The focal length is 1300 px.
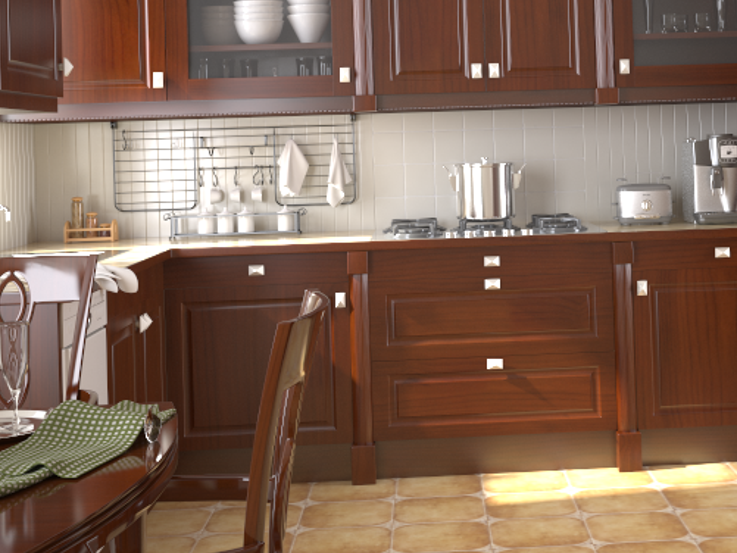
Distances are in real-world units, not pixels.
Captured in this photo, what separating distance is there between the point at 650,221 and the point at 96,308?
80.5 inches

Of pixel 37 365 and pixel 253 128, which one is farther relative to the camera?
pixel 253 128

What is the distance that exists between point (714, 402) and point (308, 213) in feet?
5.48

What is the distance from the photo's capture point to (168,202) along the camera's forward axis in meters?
5.02

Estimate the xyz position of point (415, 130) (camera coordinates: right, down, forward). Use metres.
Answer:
(0.18, -0.56, 4.99)

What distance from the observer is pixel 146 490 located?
162 cm

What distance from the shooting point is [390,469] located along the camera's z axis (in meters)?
4.55

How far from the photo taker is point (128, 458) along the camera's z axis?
66.8 inches

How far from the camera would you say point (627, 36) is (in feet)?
14.6

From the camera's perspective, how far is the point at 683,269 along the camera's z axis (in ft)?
14.5

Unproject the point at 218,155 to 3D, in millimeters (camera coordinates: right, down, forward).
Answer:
(-569, -466, 5025)

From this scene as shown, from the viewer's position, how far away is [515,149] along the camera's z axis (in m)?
4.98

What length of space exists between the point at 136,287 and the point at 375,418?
46.5 inches

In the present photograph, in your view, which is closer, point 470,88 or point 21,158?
point 470,88

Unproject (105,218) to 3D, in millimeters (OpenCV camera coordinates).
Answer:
(-990, -228, 5071)

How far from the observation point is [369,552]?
12.4 ft

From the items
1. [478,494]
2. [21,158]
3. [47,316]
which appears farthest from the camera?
[21,158]

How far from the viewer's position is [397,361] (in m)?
4.49

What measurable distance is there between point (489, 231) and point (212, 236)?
1140 millimetres

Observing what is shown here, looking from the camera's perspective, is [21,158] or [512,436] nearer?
[512,436]

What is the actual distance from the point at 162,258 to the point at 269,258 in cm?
37

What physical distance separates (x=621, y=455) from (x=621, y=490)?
0.76 feet

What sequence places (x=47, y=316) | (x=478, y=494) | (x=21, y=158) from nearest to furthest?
1. (x=47, y=316)
2. (x=478, y=494)
3. (x=21, y=158)
